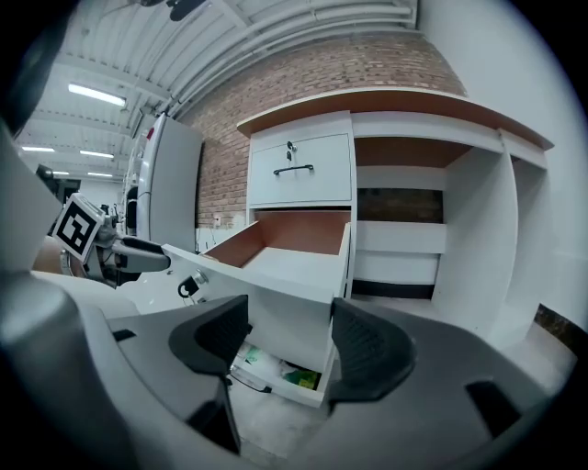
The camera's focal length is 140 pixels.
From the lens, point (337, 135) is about 12.1in away.
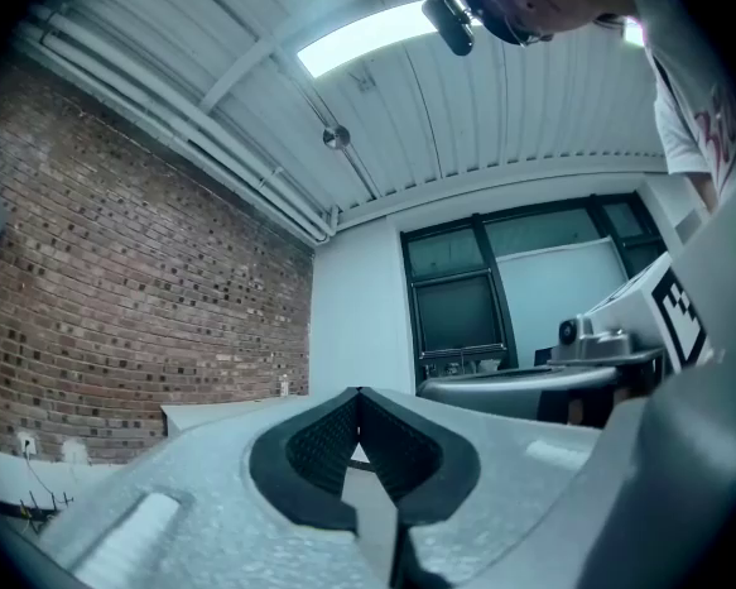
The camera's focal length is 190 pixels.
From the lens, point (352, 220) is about 89.5in away.
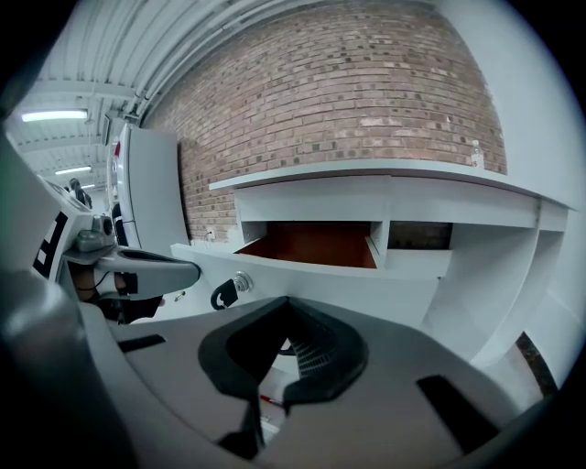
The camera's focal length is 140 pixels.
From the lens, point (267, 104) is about 28.4in away.
